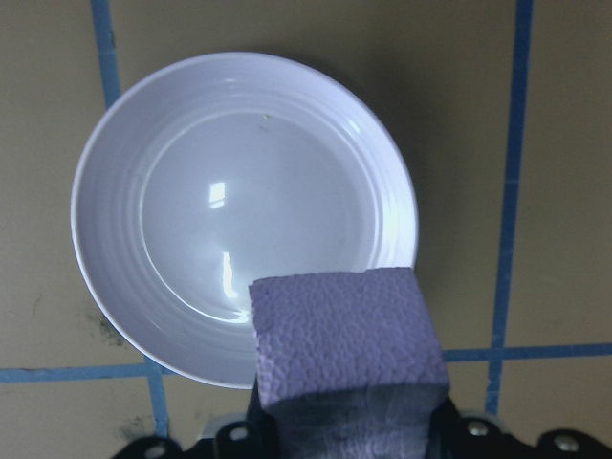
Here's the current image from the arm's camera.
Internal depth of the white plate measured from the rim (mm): 22
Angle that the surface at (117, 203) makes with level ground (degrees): 30
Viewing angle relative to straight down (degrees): 15
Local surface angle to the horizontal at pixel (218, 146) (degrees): 4
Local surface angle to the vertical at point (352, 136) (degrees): 54
